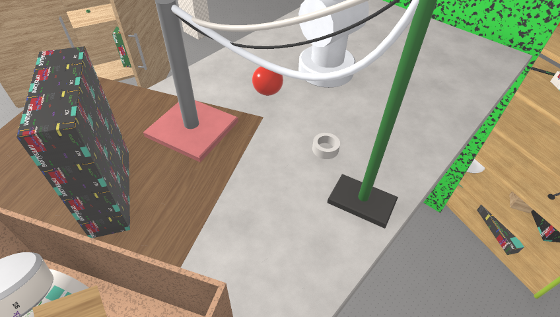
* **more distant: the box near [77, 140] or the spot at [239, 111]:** The spot at [239, 111].
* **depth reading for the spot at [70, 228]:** 0.545 m.
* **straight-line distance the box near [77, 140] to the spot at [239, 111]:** 0.363 m.
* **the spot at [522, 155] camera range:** 1.211 m.
